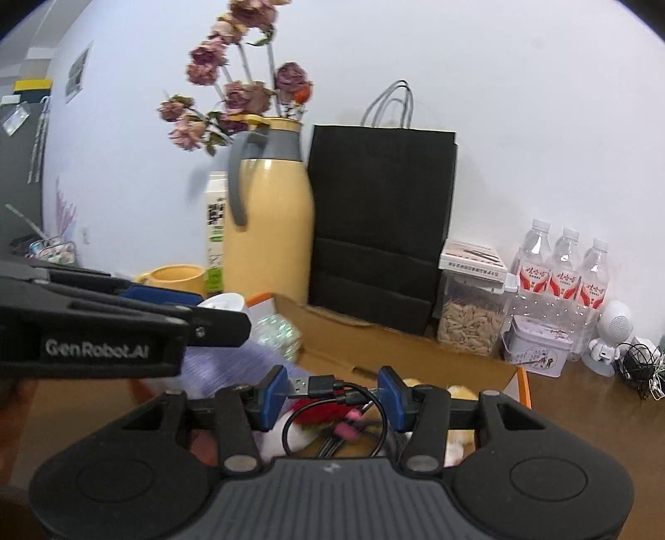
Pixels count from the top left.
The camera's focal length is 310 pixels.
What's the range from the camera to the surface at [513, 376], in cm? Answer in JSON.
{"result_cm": 28.6}
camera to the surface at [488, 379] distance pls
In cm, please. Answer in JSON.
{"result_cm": 30.1}
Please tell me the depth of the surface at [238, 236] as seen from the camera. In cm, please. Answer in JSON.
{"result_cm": 40.8}
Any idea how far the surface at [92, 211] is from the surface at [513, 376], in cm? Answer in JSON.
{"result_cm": 163.8}
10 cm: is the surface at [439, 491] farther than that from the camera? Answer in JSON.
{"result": false}
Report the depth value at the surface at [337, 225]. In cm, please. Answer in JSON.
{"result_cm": 51.6}
